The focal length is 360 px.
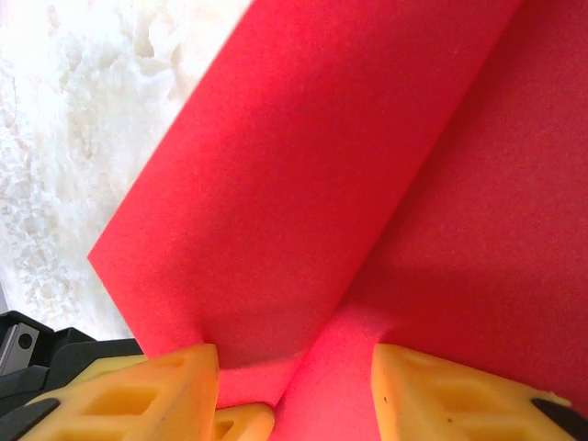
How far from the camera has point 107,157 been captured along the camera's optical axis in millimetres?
179

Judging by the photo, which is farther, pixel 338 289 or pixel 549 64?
pixel 338 289

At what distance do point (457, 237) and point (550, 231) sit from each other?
0.02 metres

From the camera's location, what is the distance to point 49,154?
0.24 meters

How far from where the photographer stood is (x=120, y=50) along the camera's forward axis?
0.486 ft

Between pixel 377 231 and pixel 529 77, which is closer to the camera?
pixel 529 77

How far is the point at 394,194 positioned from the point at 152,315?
6.2 centimetres

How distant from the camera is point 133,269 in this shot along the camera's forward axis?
8.0cm

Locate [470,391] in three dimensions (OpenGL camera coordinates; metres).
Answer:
(0.034, -0.033, -0.070)

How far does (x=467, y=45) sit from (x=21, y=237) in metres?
0.42

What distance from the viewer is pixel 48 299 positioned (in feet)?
1.10

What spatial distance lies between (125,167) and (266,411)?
124 millimetres

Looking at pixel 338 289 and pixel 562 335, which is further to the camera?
pixel 338 289

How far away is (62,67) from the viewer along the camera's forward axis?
0.19m

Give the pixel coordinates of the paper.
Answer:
[322,184]

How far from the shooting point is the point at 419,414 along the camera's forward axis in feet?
0.20

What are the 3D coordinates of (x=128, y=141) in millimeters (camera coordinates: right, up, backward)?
(-74, 37, -160)

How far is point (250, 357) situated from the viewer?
96 millimetres
